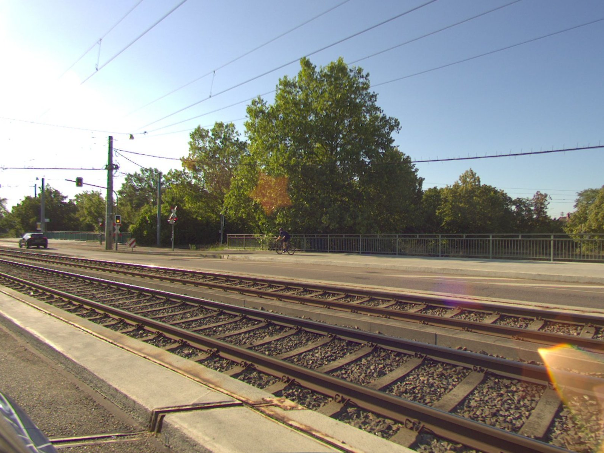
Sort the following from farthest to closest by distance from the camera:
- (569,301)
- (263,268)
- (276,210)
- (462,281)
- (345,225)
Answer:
1. (276,210)
2. (345,225)
3. (263,268)
4. (462,281)
5. (569,301)

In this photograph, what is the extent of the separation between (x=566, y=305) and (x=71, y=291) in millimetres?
12816

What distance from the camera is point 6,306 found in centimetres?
762

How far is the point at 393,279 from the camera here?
14.2 m

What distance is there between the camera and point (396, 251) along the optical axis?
88.2 ft

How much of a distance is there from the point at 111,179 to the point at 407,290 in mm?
33756

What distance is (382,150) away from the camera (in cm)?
2792

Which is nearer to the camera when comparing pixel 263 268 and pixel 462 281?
pixel 462 281

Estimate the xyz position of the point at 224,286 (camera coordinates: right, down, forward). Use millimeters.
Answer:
(-2391, 1788, 11670)

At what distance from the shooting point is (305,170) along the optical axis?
24279 millimetres

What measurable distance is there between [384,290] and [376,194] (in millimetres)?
18551

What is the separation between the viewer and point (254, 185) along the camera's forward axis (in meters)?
26.8

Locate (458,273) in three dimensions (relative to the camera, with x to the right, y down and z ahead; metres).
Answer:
(6.25, 1.84, 14.89)

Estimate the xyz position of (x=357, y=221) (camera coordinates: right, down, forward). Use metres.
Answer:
(3.55, -0.35, 23.78)

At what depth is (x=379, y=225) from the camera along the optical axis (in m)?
27.0

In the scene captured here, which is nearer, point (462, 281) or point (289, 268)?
point (462, 281)

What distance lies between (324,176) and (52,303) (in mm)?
17635

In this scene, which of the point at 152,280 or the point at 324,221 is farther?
the point at 324,221

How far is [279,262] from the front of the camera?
71.8 ft

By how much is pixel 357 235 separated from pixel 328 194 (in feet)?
14.3

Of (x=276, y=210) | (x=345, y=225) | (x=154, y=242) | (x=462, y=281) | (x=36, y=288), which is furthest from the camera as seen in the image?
(x=154, y=242)

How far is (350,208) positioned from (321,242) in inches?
123

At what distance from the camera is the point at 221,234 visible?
43330mm
